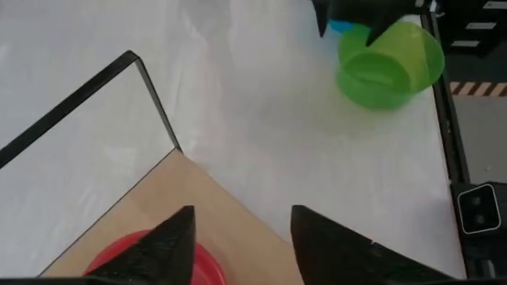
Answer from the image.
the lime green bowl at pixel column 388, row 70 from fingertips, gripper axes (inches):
8.7 to the right / 1.8 up / 12.7 forward
